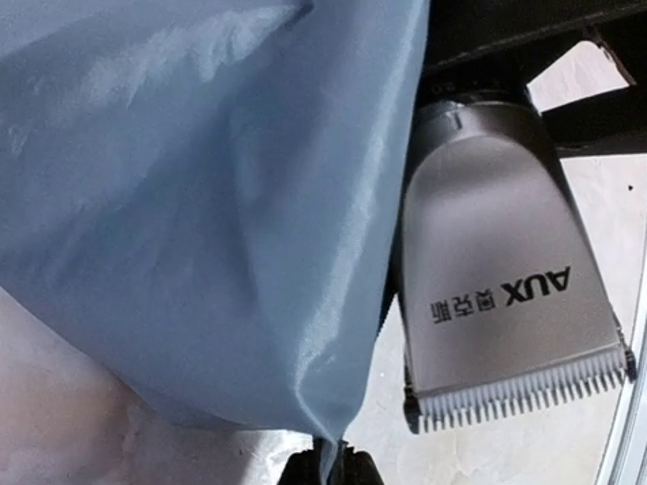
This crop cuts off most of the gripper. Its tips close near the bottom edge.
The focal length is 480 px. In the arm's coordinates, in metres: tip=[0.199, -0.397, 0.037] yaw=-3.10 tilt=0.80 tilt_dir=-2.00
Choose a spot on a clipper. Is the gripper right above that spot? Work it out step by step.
Clipper: at (514, 333)
Spot straight below the gripper: (280, 445)
Offset right in the picture ~ 0.019 m
Offset up in the picture ~ 0.027 m
Picture right, in the arm's axes = (cos(yaw), sin(yaw)) = (cos(-3.10), sin(-3.10)) = (-0.999, -0.042)
Picture up, in the arm's axes = (-sin(yaw), cos(yaw)) = (0.042, -0.999)
Move = offset right * picture right + offset up * picture up = 0.019 * (-0.999, -0.042) + 0.027 * (0.042, -0.999) = (-0.018, -0.028) m
Target = tip + move = (0.199, -0.397) + (-0.018, -0.028) = (0.181, -0.425) m
Length of the move = sqrt((-0.018)**2 + (-0.028)**2) = 0.033 m
Lined up (within 0.02 m)? 0.033 >= 0.02, so no
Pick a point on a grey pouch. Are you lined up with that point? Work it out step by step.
Grey pouch: at (160, 109)
Spot straight below the gripper: (280, 445)
Offset right in the picture ~ -0.038 m
Offset up in the picture ~ 0.074 m
Picture right, in the arm's axes = (cos(yaw), sin(yaw)) = (cos(-3.10), sin(-3.10)) = (-0.999, -0.042)
Picture up, in the arm's axes = (-sin(yaw), cos(yaw)) = (0.042, -0.999)
Move = offset right * picture right + offset up * picture up = -0.038 * (-0.999, -0.042) + 0.074 * (0.042, -0.999) = (0.041, -0.072) m
Target = tip + move = (0.199, -0.397) + (0.041, -0.072) = (0.240, -0.469) m
Length of the move = sqrt(0.041**2 + (-0.072)**2) = 0.083 m
Lined up (within 0.02 m)? 0.083 >= 0.02, so no
